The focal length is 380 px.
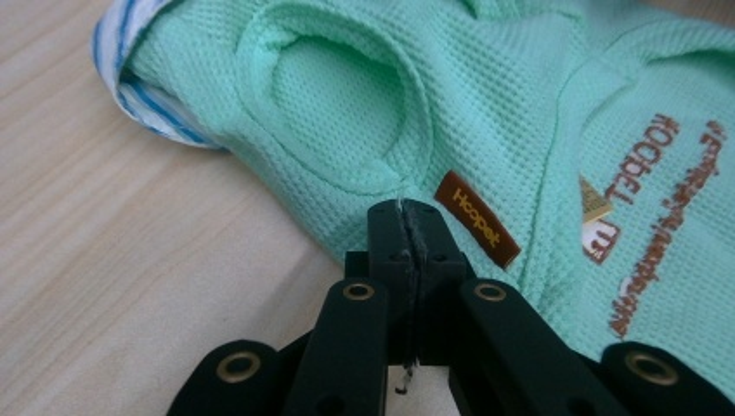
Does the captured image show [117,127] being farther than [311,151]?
Yes

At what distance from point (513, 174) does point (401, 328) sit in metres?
0.068

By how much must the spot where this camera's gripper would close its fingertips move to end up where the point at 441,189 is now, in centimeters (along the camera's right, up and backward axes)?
(1.0, 1.2, 1.4)

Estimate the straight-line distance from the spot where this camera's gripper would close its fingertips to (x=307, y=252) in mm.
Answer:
30

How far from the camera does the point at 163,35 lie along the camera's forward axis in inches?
4.75

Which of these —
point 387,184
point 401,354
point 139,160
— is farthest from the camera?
point 139,160

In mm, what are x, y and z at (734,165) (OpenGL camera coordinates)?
(137, 16, -140)

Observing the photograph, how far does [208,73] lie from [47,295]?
0.272 ft

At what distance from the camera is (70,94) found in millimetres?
134

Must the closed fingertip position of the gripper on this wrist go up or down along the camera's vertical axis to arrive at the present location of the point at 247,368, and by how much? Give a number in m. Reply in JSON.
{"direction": "down", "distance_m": 0.017}

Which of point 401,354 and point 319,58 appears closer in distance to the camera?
point 401,354

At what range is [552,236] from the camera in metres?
0.098

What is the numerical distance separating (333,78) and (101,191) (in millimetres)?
86

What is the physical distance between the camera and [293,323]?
0.112 metres

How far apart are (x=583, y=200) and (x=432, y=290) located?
8.4cm

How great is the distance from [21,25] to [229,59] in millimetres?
90

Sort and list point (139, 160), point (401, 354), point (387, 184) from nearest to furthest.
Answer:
point (401, 354) < point (387, 184) < point (139, 160)

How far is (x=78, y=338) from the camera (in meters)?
0.108

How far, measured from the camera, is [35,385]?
0.338ft

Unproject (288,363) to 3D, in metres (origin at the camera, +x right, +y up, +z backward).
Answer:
(-0.013, -0.025, -0.060)

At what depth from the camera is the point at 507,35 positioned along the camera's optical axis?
0.471 ft

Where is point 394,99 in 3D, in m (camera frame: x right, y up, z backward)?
(0.008, 0.034, -0.118)

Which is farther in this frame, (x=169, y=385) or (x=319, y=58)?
(x=319, y=58)

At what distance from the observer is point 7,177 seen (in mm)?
123

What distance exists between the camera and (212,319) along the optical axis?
111 millimetres

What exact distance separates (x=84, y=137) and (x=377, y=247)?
0.379 feet

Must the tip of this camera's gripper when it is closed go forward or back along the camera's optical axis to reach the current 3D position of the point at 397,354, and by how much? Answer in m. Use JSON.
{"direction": "back", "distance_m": 0.035}
